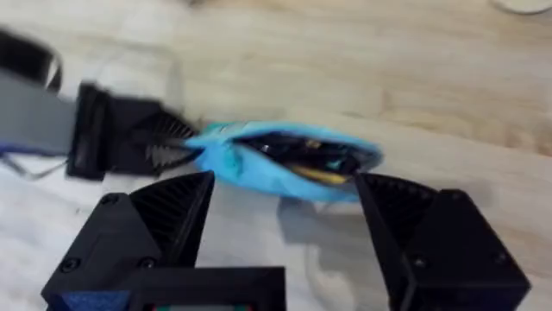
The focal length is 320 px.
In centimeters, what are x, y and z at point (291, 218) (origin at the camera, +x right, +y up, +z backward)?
(1.6, -9.0, -41.9)

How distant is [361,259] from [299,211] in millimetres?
97

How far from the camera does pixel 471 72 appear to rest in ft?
1.31

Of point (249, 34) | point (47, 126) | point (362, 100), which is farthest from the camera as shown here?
point (249, 34)

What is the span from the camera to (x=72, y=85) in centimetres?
53.4

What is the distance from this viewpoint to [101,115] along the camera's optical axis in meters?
0.32

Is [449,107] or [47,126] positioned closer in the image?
[47,126]

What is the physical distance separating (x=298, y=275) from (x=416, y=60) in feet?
1.05

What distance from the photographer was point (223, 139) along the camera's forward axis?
1.119ft

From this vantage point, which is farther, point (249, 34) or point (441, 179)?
point (249, 34)

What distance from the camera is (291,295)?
404 mm

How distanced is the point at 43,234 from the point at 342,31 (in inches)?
21.85

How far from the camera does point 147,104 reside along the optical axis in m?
0.34

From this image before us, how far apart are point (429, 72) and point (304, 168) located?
209 millimetres

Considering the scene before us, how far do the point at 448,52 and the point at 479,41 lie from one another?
0.126 feet

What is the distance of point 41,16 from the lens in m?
0.58

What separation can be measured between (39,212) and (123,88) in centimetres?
24.1

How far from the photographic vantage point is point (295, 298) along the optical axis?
403mm

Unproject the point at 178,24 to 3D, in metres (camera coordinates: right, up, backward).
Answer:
(-0.164, 0.204, -0.508)

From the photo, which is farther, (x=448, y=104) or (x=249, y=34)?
(x=249, y=34)

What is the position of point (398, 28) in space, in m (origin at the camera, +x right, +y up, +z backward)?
(0.161, 0.167, -0.429)

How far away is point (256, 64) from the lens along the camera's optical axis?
0.47m

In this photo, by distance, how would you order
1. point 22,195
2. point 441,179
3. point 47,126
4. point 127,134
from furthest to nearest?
point 22,195 → point 441,179 → point 127,134 → point 47,126
